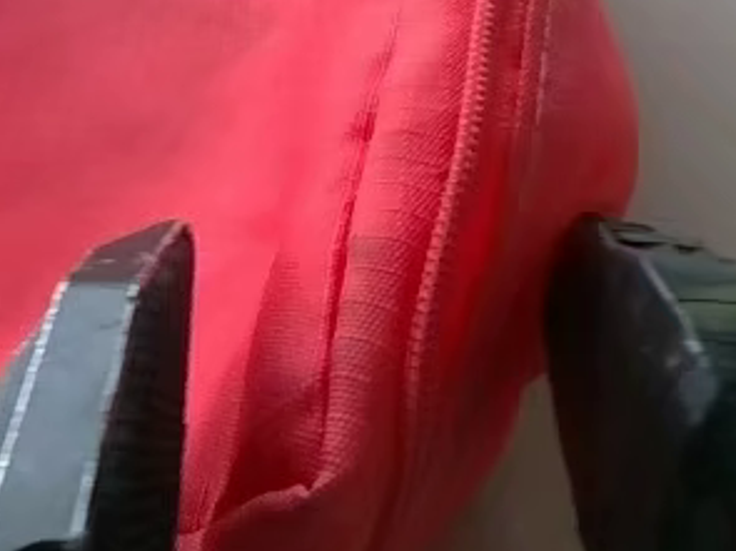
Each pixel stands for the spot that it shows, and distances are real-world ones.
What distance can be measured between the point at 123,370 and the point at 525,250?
0.040 meters

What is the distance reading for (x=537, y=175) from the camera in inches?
3.62

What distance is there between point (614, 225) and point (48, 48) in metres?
0.097

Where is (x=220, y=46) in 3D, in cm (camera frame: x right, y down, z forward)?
(-2.1, -3.4, 14.0)

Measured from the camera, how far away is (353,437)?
0.084 meters

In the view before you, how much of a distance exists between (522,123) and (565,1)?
18mm

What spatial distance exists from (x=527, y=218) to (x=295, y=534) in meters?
0.034

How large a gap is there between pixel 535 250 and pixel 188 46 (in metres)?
0.072

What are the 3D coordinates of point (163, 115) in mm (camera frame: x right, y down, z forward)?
(-29, -22, 135)

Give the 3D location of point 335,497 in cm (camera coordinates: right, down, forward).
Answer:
(-0.3, 1.8, 8.4)

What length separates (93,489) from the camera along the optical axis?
0.061 m

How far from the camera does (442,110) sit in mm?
94

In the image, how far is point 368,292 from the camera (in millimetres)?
86

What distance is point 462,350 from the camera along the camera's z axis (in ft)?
0.288

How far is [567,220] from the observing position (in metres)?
0.097

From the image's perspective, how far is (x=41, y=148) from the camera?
0.138 metres

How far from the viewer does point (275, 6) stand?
14.0 cm

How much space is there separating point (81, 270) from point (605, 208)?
53 mm
